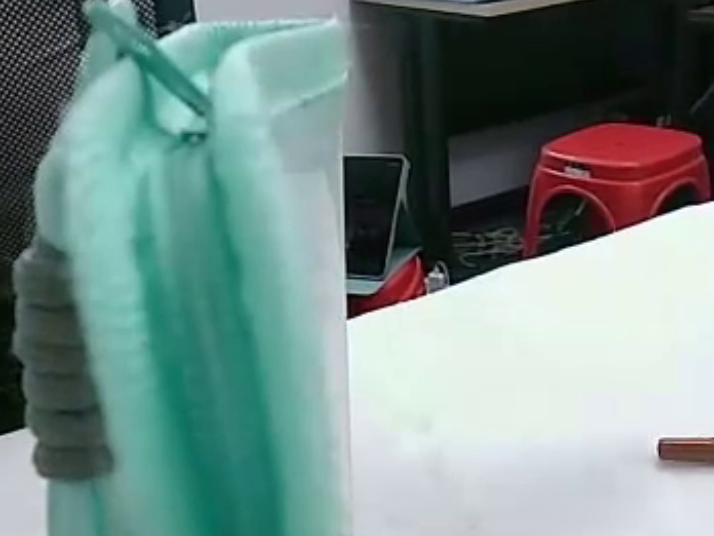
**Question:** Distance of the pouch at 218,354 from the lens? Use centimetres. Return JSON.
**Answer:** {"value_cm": 9.4}

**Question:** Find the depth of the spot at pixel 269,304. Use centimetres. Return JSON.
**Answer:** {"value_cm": 9.6}

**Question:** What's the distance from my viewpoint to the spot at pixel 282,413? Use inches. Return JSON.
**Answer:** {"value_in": 3.7}

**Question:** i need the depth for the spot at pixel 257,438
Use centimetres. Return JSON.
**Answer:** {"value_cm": 9.4}

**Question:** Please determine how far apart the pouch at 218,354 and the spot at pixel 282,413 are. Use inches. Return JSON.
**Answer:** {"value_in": 0.4}

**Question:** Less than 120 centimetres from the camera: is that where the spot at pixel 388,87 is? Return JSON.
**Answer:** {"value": false}

